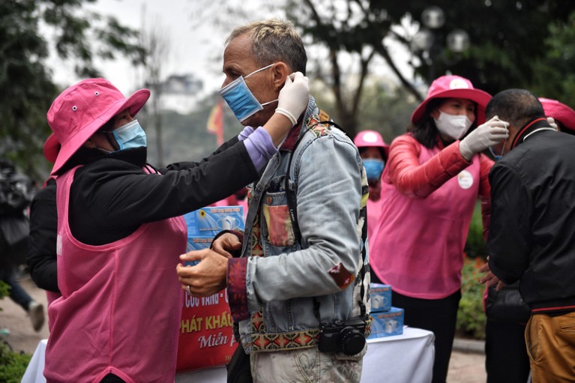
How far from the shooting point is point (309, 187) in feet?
6.96

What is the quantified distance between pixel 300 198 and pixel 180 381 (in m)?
1.43

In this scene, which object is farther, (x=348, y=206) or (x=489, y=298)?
(x=489, y=298)

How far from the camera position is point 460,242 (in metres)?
4.20

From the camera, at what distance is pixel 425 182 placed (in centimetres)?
381

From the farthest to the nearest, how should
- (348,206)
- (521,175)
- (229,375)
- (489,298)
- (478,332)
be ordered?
(478,332) → (489,298) → (521,175) → (229,375) → (348,206)

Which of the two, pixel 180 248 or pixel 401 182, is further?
pixel 401 182

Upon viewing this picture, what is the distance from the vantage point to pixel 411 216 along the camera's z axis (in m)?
4.20

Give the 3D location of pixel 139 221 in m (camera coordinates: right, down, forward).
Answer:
(-0.53, 0.11, 2.40)

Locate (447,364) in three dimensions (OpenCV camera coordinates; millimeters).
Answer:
(1028, 1114, 4285)

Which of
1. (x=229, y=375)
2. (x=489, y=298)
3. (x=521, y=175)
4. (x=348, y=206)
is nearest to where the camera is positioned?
(x=348, y=206)

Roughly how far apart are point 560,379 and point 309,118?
5.94ft

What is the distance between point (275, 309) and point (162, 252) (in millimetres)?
611

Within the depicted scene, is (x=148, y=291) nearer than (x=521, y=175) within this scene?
Yes

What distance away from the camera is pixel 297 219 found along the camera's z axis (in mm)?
2184

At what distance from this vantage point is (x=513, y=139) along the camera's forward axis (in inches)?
138

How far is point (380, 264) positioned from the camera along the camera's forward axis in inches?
173

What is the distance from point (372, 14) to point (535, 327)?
563 inches

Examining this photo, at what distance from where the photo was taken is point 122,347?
2512mm

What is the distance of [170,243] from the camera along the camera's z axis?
8.63 feet

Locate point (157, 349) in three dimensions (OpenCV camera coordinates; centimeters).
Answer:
(-51, 62, 260)

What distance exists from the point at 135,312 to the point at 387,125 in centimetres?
3129

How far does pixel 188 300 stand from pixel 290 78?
4.16 ft
